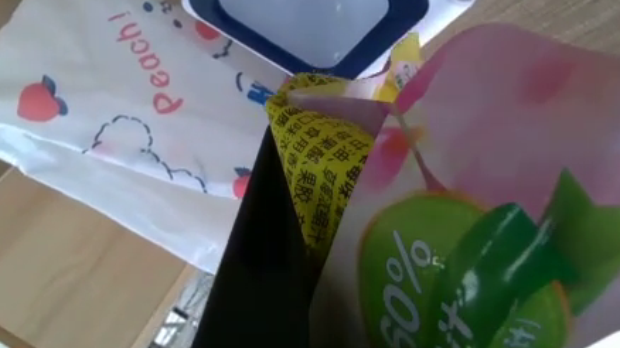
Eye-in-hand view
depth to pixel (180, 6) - 0.33 metres
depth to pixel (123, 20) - 0.29 metres
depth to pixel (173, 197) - 0.41 metres
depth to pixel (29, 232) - 0.65 metres
